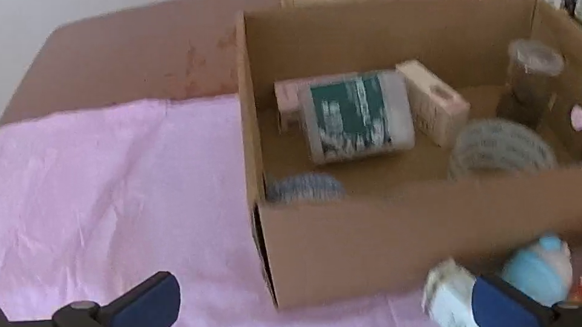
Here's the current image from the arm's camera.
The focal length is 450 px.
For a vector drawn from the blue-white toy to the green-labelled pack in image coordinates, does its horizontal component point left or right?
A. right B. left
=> B
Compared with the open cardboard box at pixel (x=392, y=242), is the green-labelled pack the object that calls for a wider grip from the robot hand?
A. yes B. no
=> B
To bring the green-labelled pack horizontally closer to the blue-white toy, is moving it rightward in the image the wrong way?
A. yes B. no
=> B
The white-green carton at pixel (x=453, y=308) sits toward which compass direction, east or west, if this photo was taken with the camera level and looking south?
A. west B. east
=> A
